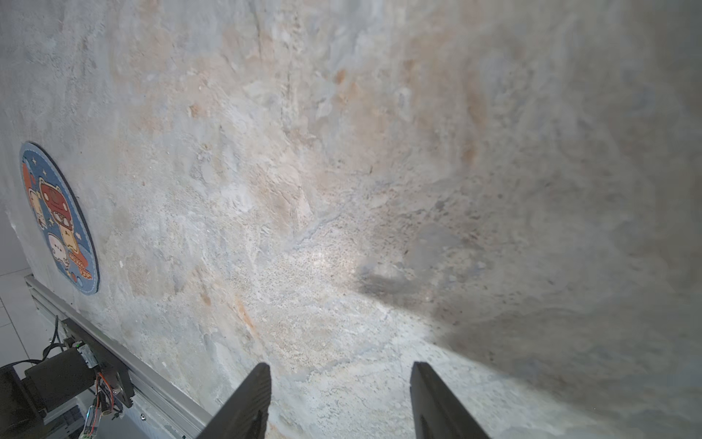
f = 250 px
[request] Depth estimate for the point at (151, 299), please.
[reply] Measured from the camera, the point at (151, 299) is 24.0 cm away.
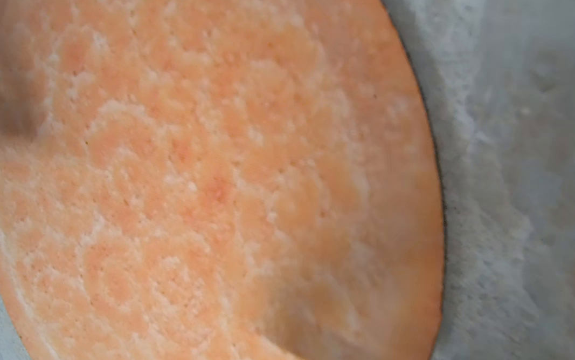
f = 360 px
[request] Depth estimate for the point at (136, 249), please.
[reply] Measured from the camera, the point at (136, 249) is 14.6 cm away.
